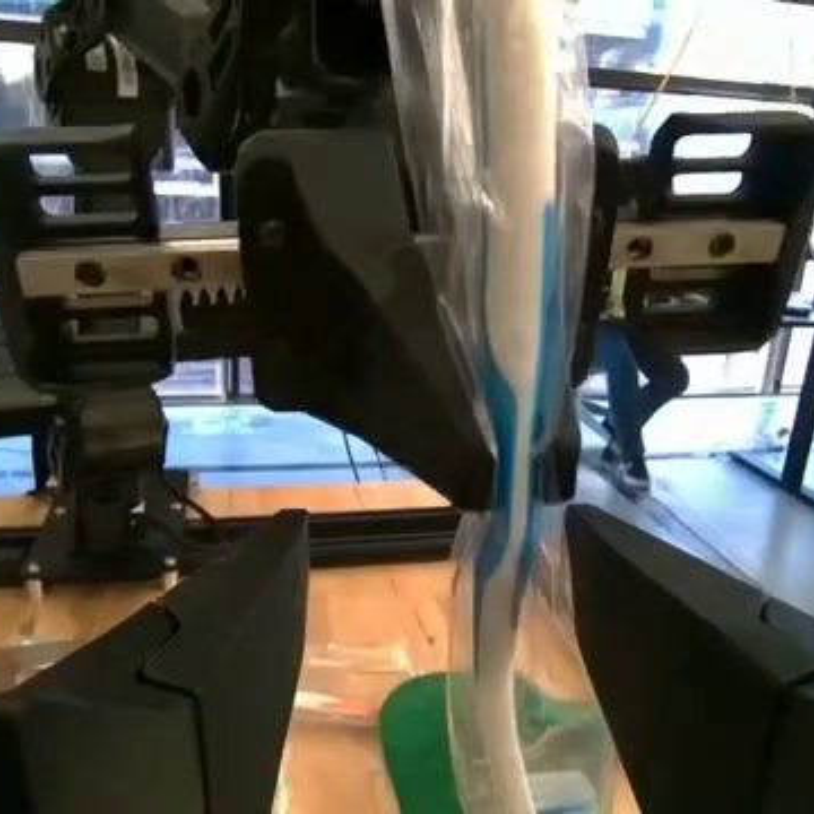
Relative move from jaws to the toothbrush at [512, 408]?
The move is 0.3 in to the right, 0.8 in up and 0.1 in back.
